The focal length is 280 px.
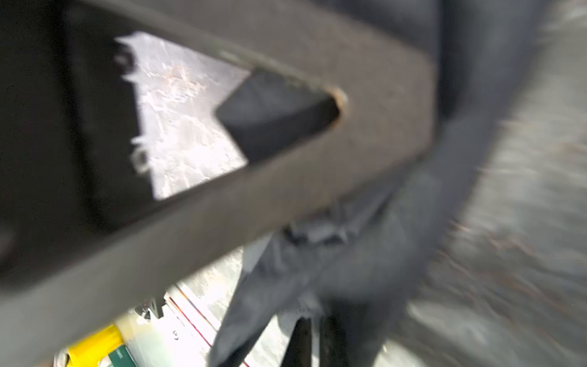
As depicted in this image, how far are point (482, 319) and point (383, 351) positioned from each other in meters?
0.04

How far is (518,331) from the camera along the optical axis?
0.07 metres

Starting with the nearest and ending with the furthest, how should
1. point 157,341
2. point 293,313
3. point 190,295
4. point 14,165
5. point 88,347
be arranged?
1. point 14,165
2. point 293,313
3. point 190,295
4. point 157,341
5. point 88,347

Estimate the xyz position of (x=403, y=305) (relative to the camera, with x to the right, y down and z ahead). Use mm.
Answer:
(35, 36, 86)

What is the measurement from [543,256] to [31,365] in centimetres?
9.0

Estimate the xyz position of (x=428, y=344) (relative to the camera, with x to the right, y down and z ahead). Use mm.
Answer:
(43, 47, 86)

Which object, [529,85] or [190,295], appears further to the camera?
[190,295]

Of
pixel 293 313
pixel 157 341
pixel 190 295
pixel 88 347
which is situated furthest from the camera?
pixel 88 347

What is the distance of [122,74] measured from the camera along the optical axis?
0.200 feet

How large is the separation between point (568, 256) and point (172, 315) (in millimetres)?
322

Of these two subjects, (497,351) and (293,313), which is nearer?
(497,351)

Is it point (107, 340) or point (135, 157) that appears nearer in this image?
point (135, 157)

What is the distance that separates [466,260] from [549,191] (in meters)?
0.03

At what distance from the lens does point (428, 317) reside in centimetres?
8.3

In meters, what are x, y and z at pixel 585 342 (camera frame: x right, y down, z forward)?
(0.064, 0.033, 0.057)

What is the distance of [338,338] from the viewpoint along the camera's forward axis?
84 mm

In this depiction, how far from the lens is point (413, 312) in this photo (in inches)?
3.42

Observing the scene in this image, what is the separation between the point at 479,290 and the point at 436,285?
1.1cm

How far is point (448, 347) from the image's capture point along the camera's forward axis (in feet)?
0.27

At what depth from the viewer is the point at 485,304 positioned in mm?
70

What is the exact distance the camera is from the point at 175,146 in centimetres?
17.7

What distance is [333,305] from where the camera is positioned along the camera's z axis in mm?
93

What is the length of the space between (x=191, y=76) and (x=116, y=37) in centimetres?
8.6
